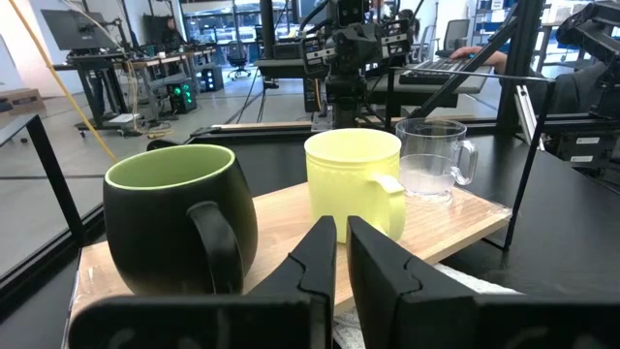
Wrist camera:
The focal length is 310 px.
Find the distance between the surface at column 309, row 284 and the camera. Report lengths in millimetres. The depth is 61 mm.
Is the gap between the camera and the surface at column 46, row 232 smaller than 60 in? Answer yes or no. no
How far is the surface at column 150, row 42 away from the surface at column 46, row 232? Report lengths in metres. I'd say 3.231 m.
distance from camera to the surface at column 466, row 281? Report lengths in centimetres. I'd estimate 26.9 cm.
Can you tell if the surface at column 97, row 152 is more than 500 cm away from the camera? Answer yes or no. no
